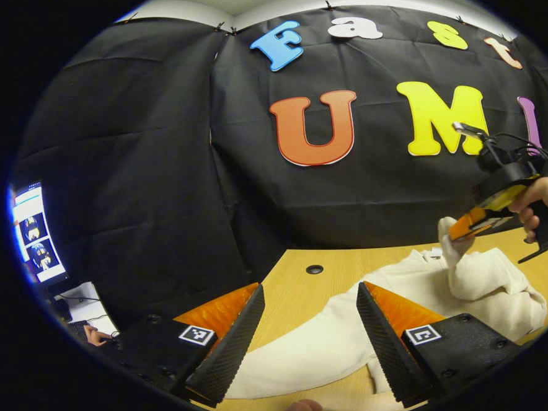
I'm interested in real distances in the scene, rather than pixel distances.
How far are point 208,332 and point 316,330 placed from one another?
1.095 ft

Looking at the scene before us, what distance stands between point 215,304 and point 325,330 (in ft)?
1.01

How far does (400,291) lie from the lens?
0.35m

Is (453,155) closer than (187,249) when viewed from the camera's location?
Yes

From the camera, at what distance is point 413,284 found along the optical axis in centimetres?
36.4

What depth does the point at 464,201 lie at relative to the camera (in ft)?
1.43

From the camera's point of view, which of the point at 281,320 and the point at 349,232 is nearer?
the point at 281,320

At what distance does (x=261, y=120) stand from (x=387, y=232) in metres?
0.65

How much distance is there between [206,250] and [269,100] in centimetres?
71.3

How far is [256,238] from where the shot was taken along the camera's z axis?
84.4 cm

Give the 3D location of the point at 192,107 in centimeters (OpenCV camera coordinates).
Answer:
(-36.0, -44.6, 67.9)

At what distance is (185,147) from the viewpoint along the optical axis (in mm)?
690

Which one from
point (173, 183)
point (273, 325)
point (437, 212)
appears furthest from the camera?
point (173, 183)

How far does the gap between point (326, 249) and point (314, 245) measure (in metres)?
0.05

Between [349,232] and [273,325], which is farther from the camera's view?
[349,232]

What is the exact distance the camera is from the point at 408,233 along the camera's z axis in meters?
0.56

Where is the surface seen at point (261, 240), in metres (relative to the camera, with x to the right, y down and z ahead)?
(-0.055, 0.171, 0.840)

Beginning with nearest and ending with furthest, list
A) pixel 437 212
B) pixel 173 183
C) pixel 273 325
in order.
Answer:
pixel 273 325, pixel 437 212, pixel 173 183

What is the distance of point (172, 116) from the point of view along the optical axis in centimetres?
63.0

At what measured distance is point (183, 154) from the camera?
2.265 feet

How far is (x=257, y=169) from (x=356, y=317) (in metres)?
0.62

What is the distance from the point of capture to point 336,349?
248 millimetres

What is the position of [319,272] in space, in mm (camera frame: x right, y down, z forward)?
(130, 229, 552)
